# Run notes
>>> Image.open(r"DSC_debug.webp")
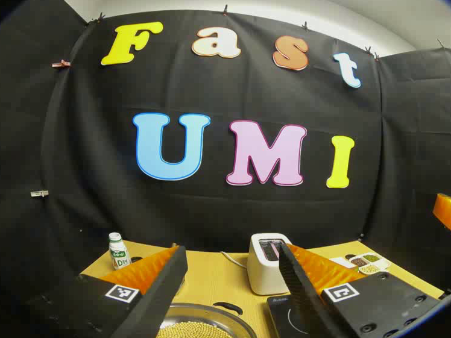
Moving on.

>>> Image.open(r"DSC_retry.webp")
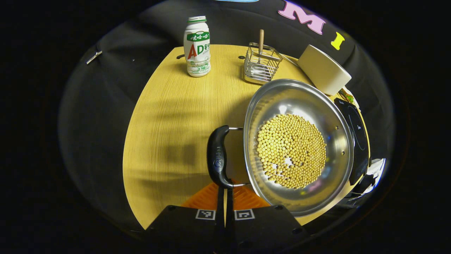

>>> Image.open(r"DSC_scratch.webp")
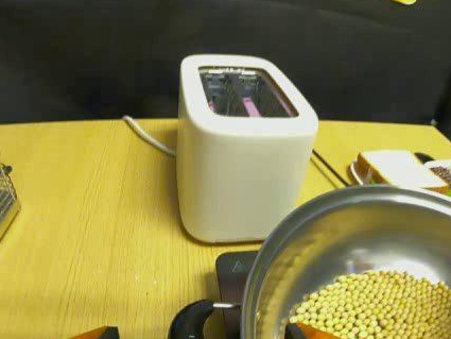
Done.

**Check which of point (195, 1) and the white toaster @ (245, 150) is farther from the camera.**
point (195, 1)

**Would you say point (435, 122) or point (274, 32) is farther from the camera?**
point (435, 122)

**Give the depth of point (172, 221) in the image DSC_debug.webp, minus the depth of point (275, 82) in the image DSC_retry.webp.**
66.9 cm

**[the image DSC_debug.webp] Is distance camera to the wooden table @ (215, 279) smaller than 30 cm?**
no

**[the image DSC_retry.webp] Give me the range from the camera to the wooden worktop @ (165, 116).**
20.5 cm

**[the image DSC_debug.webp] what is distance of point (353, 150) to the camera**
89.0 cm

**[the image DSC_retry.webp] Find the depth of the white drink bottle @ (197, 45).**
16.5 cm

